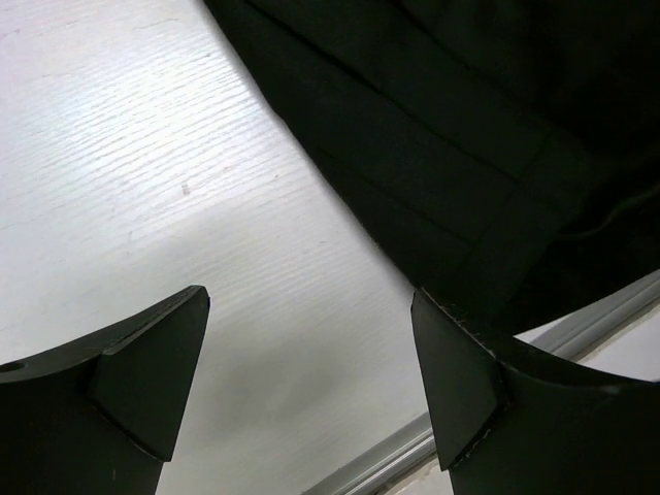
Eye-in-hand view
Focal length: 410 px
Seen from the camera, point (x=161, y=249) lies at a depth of 9.0 in.
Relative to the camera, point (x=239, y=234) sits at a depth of 9.4 in.
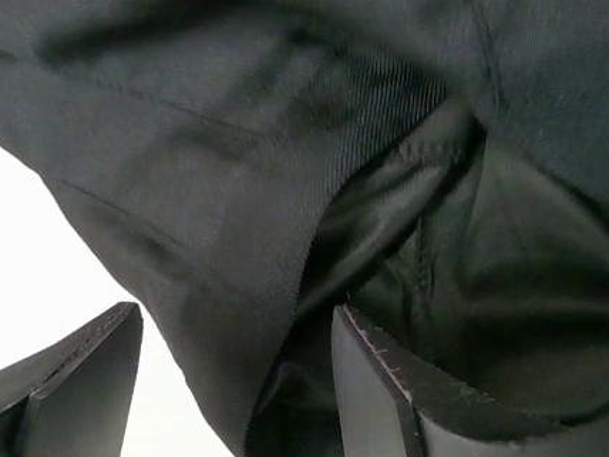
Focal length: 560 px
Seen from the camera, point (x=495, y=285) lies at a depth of 6.6 in.
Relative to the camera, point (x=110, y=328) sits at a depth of 4.7 in.
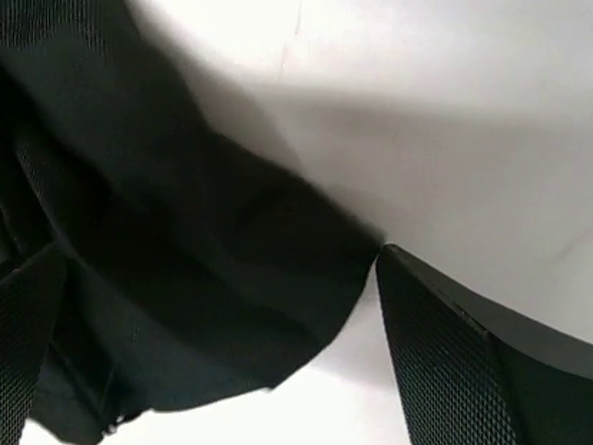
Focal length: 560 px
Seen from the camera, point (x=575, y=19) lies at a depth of 4.9 in.
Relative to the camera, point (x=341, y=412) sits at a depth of 8.4 in.
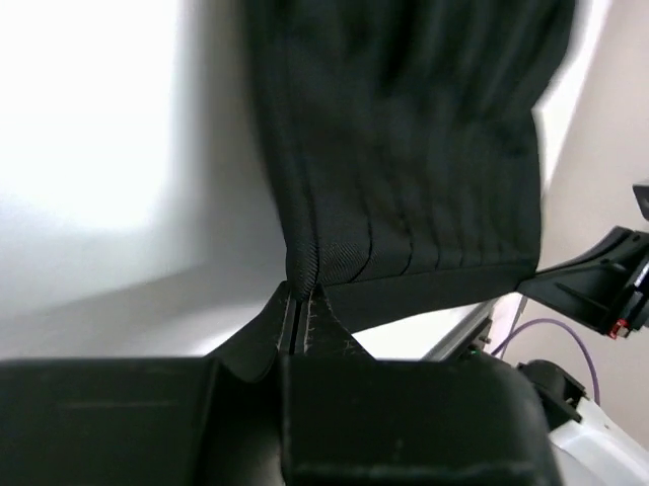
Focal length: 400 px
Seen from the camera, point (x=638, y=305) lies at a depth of 14.1 in.
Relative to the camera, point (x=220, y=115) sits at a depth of 6.6 in.
